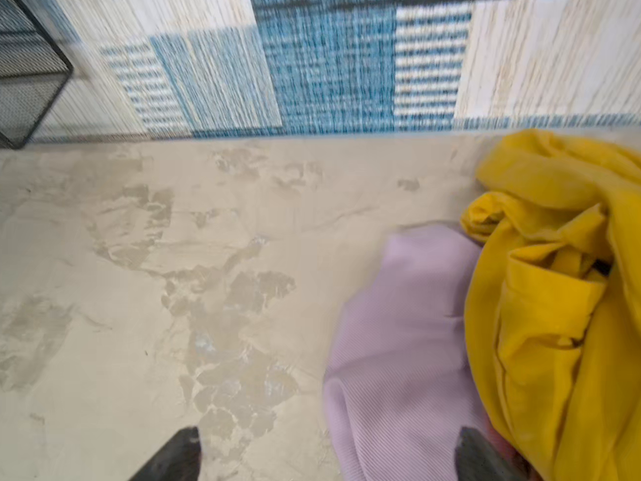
[request] How far do the fingertips need to slide left or right to match up with the pale lilac-pink cloth at (403,374), in mm?
[reply] right: 54 mm
[request] Tell me how much farther the gripper must advance to line up with the pale lilac-pink cloth at (403,374). (in mm)
[reply] about 108 mm
[request] Which way should I jog the tool to line it up with the yellow cloth at (639,372), left or right?
[reply] right
[request] Could you estimate how far the yellow cloth at (639,372) is from the camera, in mm?
[reply] about 128 mm
